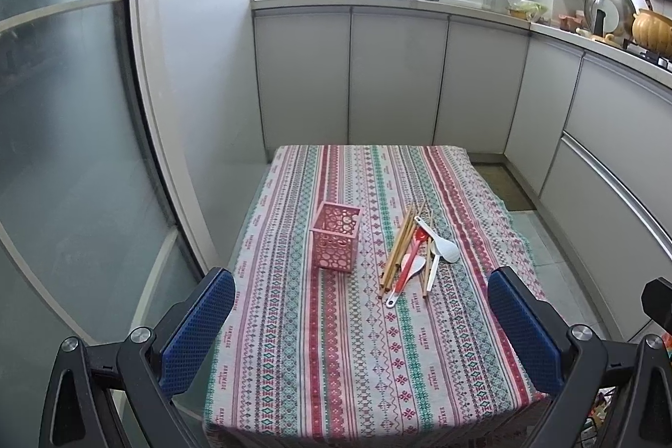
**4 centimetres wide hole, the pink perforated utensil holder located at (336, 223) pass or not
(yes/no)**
no

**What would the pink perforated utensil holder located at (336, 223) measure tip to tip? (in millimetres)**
Looks like 122 millimetres.

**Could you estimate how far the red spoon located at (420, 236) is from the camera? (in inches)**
Somewhere near 24.4 inches.

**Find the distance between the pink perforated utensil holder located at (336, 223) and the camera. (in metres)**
Approximately 0.560 metres.

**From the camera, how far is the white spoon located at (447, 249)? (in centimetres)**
The white spoon located at (447, 249) sits about 58.4 centimetres away.

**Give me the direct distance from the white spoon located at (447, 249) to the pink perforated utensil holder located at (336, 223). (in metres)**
Somewhere around 0.230 metres.

